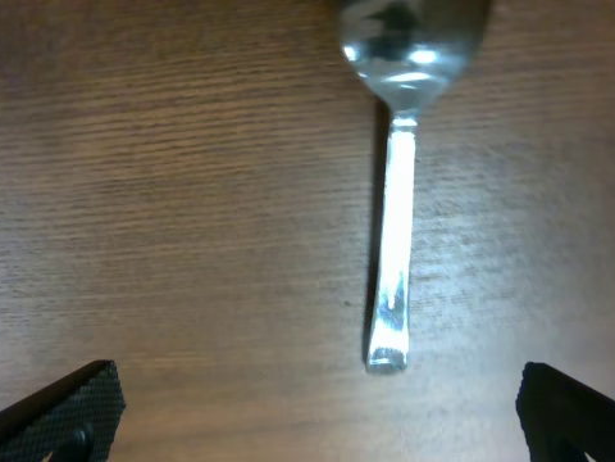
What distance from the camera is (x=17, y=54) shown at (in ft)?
0.403

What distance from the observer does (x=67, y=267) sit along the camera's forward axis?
0.161m

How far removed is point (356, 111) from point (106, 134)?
0.265 ft

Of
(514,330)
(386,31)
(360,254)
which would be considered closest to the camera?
(386,31)

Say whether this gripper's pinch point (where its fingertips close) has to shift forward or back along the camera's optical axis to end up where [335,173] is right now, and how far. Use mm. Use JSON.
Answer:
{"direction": "forward", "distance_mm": 48}

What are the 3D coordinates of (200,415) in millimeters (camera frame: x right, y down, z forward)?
(-53, 91, 206)

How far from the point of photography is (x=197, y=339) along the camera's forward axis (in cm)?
18.0

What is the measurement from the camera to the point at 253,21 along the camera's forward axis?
0.390 feet

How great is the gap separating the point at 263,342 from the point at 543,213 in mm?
123

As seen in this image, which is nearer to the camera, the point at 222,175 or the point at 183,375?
the point at 222,175

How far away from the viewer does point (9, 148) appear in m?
0.137

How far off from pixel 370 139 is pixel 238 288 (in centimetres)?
7.8

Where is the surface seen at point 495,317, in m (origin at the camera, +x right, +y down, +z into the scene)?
(0.081, 0.037, 0.176)

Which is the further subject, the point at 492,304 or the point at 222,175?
the point at 492,304

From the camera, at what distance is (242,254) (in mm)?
159

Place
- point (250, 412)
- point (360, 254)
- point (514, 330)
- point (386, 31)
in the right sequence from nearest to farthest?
point (386, 31)
point (360, 254)
point (514, 330)
point (250, 412)

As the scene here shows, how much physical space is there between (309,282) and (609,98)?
0.395 ft

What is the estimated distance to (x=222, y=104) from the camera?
13.1cm

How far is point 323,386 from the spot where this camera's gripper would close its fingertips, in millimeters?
109

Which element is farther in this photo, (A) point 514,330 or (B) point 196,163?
(A) point 514,330

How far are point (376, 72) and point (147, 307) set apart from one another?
0.127m

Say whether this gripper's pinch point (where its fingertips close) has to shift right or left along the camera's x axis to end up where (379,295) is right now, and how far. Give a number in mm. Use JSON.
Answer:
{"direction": "right", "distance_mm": 27}

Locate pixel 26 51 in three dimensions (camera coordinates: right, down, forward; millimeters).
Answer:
(-83, -53, 122)

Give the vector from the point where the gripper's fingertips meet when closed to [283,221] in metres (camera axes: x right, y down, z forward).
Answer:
(-0.010, -0.038, 0.057)

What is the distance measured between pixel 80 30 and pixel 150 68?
21mm

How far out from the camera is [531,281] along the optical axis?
0.548 feet

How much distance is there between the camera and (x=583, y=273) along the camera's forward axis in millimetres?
165
